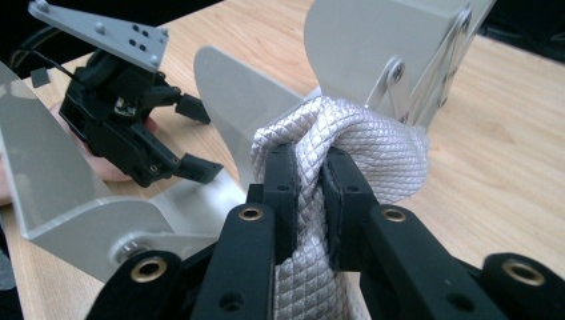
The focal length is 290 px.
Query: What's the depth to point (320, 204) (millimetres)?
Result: 92mm
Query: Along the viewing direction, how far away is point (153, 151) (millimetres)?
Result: 230mm
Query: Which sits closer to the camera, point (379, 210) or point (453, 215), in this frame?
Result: Point (379, 210)
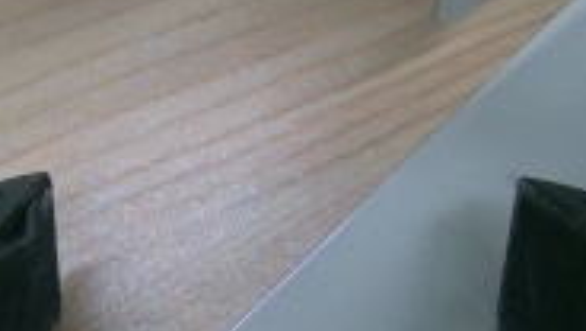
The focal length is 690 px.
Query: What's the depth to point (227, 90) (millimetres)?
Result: 128mm
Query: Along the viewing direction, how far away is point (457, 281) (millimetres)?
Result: 113mm
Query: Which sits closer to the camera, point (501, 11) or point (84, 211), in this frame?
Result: Point (84, 211)
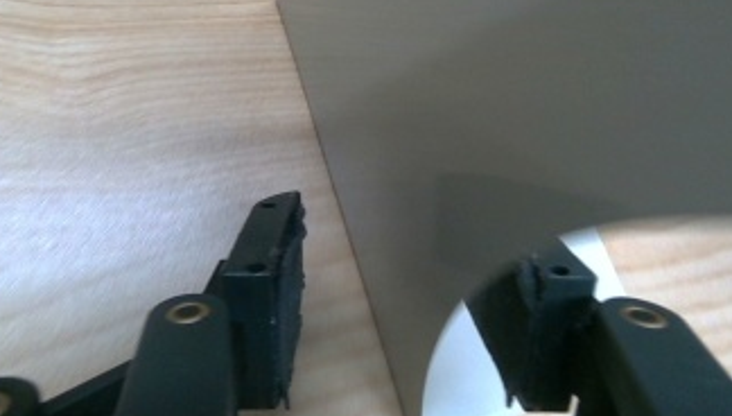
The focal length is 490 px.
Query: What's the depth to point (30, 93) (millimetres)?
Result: 115mm
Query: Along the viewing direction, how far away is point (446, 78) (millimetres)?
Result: 76mm
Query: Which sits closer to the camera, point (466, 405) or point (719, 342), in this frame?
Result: Point (466, 405)
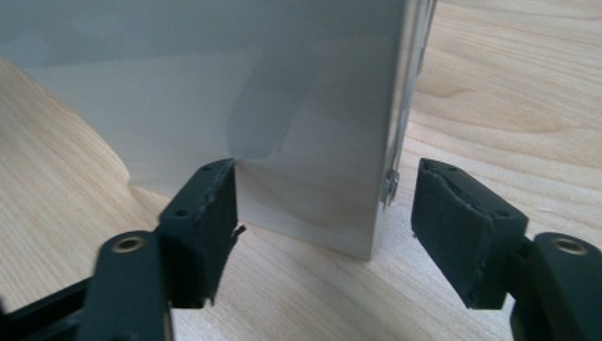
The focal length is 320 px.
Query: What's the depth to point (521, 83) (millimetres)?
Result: 179mm
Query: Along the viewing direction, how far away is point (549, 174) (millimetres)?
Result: 148mm
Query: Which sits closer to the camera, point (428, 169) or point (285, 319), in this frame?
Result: Point (428, 169)
